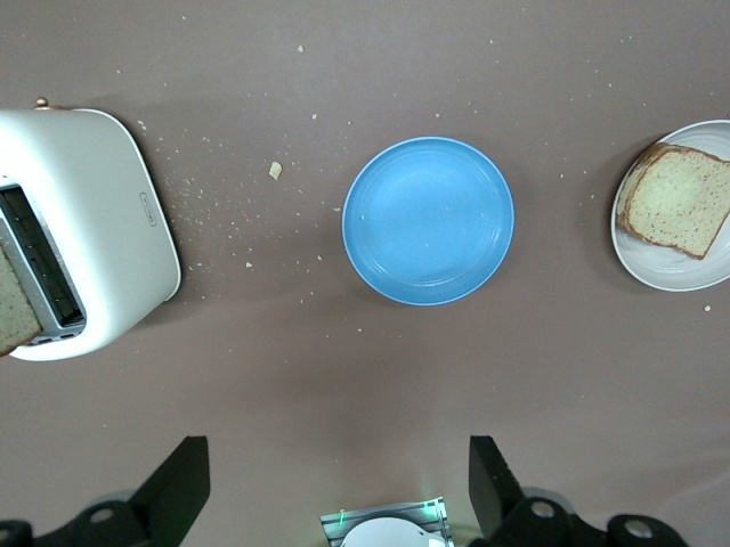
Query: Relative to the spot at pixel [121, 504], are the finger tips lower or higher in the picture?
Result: higher
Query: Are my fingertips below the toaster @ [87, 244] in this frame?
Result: yes
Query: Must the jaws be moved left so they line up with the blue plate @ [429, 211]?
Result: no
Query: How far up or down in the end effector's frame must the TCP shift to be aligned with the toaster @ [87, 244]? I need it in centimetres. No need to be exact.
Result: up by 7
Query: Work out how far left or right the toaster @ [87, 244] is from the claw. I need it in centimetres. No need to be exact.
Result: left by 24
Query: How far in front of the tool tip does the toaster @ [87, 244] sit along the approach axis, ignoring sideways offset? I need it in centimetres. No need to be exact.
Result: 23
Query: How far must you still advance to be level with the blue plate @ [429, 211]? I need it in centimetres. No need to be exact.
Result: 37
